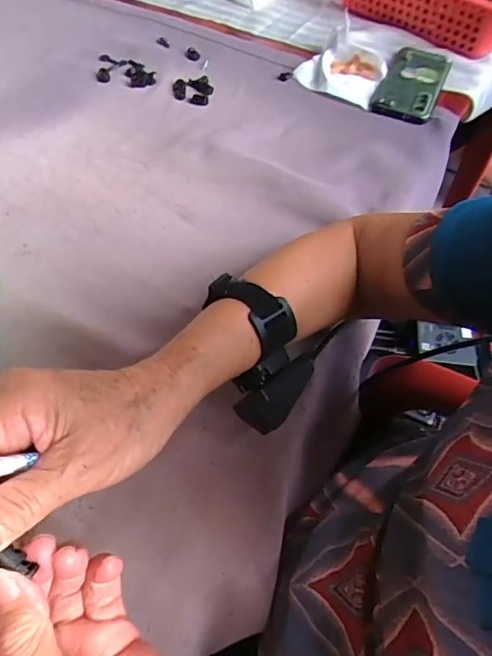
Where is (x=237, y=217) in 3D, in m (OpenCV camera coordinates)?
(-0.009, -0.119, 0.505)

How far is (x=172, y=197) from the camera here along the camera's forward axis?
0.53m

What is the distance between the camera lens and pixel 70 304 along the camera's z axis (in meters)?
0.44

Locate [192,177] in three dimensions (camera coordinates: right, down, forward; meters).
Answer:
(-0.060, -0.170, 0.531)

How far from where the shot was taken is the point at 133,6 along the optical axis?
0.82m

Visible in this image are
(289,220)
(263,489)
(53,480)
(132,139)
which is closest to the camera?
(53,480)

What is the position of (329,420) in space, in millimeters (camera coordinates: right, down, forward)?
(75, 84, 424)

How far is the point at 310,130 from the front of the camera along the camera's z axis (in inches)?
23.40

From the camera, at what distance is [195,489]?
337 mm

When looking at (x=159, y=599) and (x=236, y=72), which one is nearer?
(x=159, y=599)

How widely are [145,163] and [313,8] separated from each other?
48.8 cm

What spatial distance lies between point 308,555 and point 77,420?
21.0 cm

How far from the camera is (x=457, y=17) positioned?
67.0 centimetres

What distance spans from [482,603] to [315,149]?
1.634ft

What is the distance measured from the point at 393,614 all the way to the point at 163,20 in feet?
2.86

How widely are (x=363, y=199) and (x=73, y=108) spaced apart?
0.41m

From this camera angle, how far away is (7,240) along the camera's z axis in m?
0.49

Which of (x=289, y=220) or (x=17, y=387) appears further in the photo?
(x=289, y=220)

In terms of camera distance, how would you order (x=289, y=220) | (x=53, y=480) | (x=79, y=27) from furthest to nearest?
(x=79, y=27) → (x=289, y=220) → (x=53, y=480)

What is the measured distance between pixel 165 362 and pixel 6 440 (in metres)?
0.09

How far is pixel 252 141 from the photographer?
0.57 metres

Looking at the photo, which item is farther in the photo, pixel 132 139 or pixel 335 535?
pixel 132 139

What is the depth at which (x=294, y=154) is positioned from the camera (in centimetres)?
56.3
